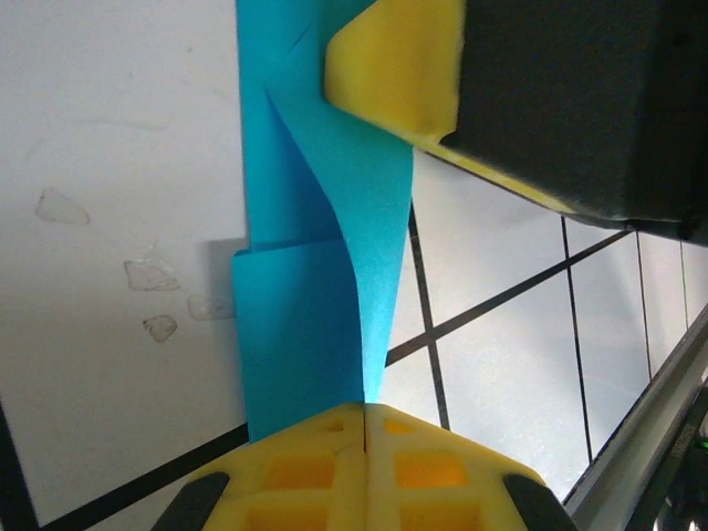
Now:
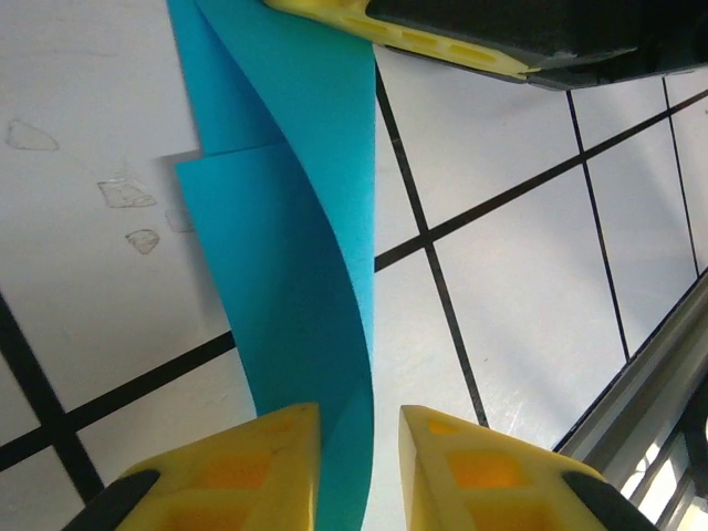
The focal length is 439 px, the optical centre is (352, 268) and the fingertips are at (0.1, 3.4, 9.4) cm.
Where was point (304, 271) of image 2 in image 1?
[320, 367]
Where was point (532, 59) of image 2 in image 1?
[582, 209]
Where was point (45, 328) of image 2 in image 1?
[35, 423]
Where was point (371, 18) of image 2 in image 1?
[441, 146]
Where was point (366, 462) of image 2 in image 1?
out of view
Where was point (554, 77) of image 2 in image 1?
[590, 220]
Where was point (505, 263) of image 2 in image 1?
[494, 360]
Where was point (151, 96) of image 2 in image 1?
[195, 176]
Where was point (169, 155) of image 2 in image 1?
[209, 240]
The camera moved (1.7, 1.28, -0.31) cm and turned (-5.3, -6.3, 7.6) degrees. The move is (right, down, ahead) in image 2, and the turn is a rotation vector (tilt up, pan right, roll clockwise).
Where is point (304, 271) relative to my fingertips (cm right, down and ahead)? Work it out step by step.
Match in image 1: (320, 367)
Lens distortion: small
With the camera's turn undone = (320, 367) rotated by (5.3, 6.3, -7.6) degrees = (379, 325)
Parallax in x = 379 − 304 = 75 px
Pixels from centre = 379 − 352 = 27 px
Depth = (focal length × move right − pixels from centre × move ahead) / parallax = (439 × 1.7 − 27 × (-0.31)) / 75 = (746.3 − (-8.37)) / 75 = 754.67 / 75 = 10.1 cm
Right of the camera = (x − centre x) × depth / focal length = (304 − 352) × 10.1 / 439 = -1.1 cm
Down from the camera = (y − centre y) × depth / focal length = (271 − 268) × 10.1 / 439 = 0.1 cm
From the fingertips = (right, down, depth) − fingertips = (-1.1, 0.1, 10.1) − (0.1, 3.4, 9.4) = (-1.2, -3.3, 0.7) cm
Between the fingers? no
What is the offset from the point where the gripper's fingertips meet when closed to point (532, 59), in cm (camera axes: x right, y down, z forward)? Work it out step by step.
Match in image 1: (582, 209)
Lens distortion: small
With the camera's turn undone = (582, 209) rotated by (5.3, 6.3, -7.6) degrees = (639, 125)
Parallax in x = 639 − 532 = 107 px
Pixels from centre = 639 − 352 = 287 px
Depth = (focal length × move right − pixels from centre × move ahead) / parallax = (439 × 1.7 − 287 × (-0.31)) / 107 = (746.3 − (-88.97)) / 107 = 835.27 / 107 = 7.8 cm
Right of the camera = (x − centre x) × depth / focal length = (532 − 352) × 7.8 / 439 = 3.2 cm
Down from the camera = (y − centre y) × depth / focal length = (59 − 268) × 7.8 / 439 = -3.7 cm
From the fingertips = (right, down, depth) − fingertips = (3.2, -3.7, 7.8) − (0.1, 3.4, 9.4) = (3.1, -7.1, -1.6) cm
Between the fingers? no
